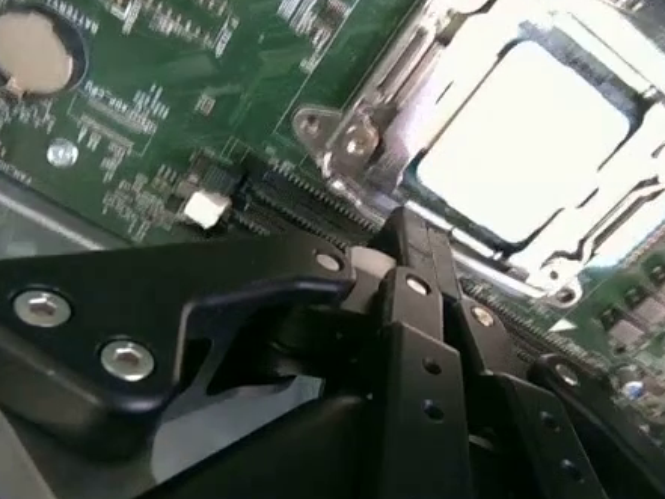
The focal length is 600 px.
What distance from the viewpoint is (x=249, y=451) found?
7.2 cm

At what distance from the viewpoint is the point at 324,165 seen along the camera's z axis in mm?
164

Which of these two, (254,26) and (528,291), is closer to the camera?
(254,26)

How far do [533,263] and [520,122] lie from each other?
0.044m

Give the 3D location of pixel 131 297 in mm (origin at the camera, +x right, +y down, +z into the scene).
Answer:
(-27, 7, 81)

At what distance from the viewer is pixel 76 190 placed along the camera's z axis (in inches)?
7.08

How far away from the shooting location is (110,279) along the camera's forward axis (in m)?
0.083

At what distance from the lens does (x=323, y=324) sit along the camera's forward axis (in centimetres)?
10.9

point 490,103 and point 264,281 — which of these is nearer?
point 264,281

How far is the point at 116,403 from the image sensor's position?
0.217 ft

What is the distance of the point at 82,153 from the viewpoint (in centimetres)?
17.4

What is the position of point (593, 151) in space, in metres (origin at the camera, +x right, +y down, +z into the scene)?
(0.069, -0.026, 0.153)

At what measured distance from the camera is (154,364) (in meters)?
0.073

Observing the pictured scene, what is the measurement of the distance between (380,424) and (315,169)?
0.346 ft

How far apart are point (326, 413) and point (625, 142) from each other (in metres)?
0.116

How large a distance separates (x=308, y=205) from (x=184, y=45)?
53mm

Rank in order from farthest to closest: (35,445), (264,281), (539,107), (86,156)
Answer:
(86,156)
(539,107)
(264,281)
(35,445)

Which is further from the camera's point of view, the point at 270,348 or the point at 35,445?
the point at 270,348

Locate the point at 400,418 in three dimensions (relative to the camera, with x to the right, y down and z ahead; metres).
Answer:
(0.009, 0.022, 0.077)

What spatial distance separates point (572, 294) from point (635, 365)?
4.0cm

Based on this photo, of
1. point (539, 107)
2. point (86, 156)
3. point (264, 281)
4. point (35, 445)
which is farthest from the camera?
point (86, 156)

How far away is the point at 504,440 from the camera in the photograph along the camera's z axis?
3.50 inches

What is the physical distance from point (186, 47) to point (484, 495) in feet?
0.422
